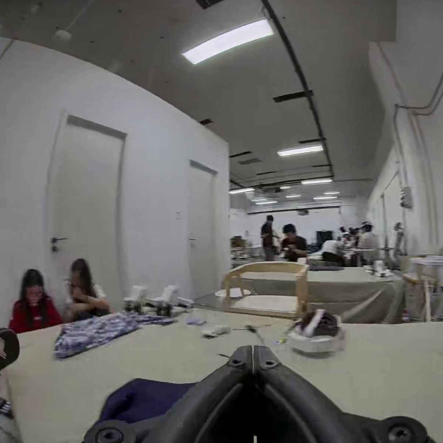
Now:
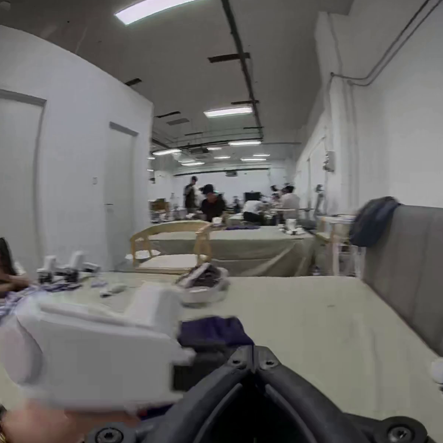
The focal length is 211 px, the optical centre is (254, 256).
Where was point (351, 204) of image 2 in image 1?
[432, 243]
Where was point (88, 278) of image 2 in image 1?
[182, 313]
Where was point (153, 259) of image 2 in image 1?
[246, 299]
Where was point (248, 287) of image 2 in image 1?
[362, 335]
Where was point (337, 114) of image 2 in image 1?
[408, 146]
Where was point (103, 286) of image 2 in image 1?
[202, 326]
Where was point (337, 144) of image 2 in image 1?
[412, 179]
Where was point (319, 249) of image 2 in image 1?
[406, 291]
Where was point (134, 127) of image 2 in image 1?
[213, 165]
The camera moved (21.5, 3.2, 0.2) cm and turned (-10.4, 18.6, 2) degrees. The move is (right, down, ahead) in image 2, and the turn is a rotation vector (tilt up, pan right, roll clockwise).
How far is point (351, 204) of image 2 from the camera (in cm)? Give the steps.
In image 1: (432, 243)
Lens distortion: too large to triangulate
Depth by eye ~ 341.4 cm
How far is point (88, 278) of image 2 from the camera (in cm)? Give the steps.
In image 1: (182, 313)
Lens distortion: too large to triangulate
Depth by eye ~ 103.4 cm
